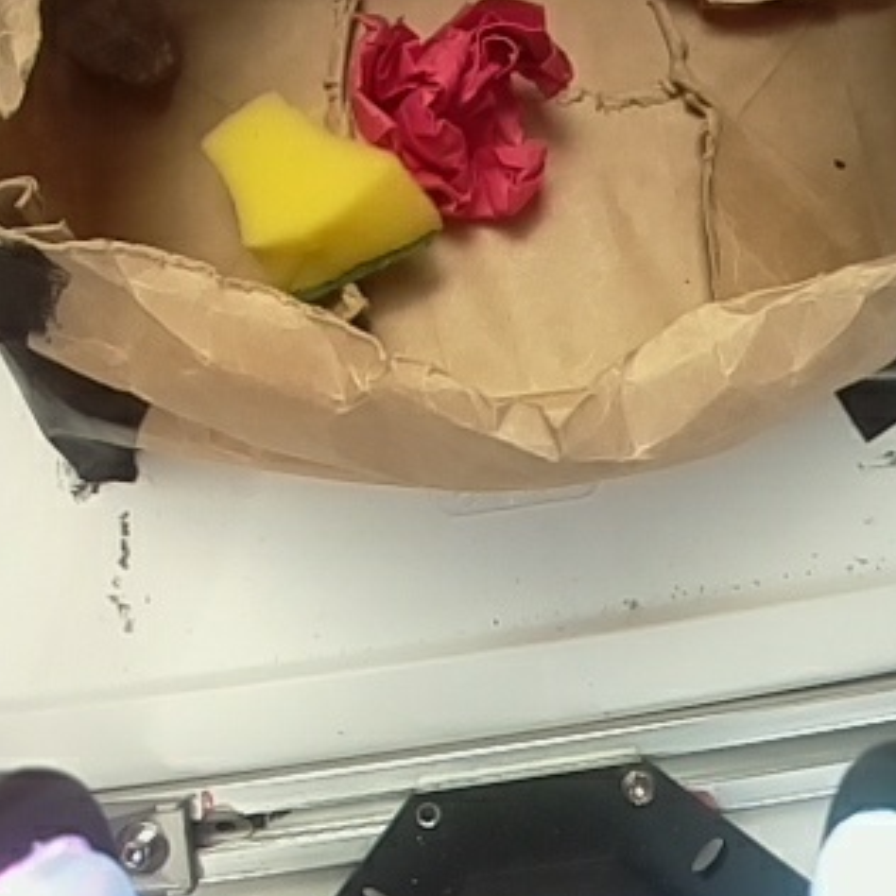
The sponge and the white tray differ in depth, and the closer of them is the sponge.
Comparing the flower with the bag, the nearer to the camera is the bag.
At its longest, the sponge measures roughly 5.9 centimetres.
